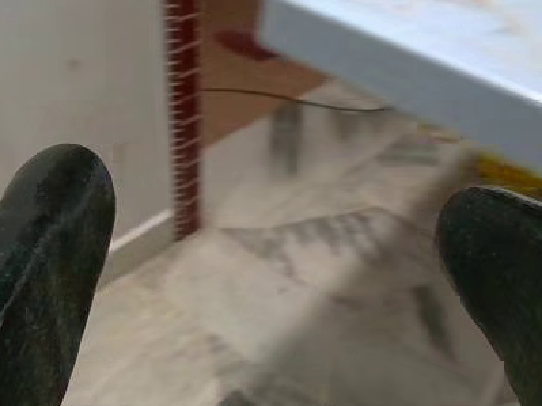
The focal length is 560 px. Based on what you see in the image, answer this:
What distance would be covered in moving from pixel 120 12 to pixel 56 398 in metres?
0.808

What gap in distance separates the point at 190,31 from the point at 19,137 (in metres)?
0.315

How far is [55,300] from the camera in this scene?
7.3cm

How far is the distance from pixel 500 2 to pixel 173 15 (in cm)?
56.4

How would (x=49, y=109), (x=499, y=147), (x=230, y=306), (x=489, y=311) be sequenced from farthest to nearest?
(x=230, y=306)
(x=49, y=109)
(x=499, y=147)
(x=489, y=311)

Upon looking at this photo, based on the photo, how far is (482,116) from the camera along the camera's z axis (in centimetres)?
33.1

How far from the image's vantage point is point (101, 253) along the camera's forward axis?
0.317 ft

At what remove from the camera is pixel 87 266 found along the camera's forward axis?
0.089 m

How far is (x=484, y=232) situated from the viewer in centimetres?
9.5

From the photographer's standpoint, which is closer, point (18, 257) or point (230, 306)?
point (18, 257)

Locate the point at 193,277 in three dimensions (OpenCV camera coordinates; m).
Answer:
(-0.152, 0.144, 1.087)

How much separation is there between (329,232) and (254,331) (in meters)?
0.301

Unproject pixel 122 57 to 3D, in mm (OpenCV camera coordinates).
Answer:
(-230, -226, 836)

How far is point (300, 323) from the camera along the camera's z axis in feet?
3.409

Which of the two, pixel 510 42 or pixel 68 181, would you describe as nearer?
pixel 68 181

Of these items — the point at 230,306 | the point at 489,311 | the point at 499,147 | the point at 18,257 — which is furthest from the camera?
the point at 230,306

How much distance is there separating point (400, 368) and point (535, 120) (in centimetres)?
76.2

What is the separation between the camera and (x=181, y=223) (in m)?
1.118

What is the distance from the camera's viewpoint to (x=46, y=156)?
0.302 feet

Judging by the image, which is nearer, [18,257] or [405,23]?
[18,257]

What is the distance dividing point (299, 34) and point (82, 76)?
1.698ft

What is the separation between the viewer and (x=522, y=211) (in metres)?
0.087

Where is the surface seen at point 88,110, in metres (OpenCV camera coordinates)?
(-0.282, -0.143, 0.838)
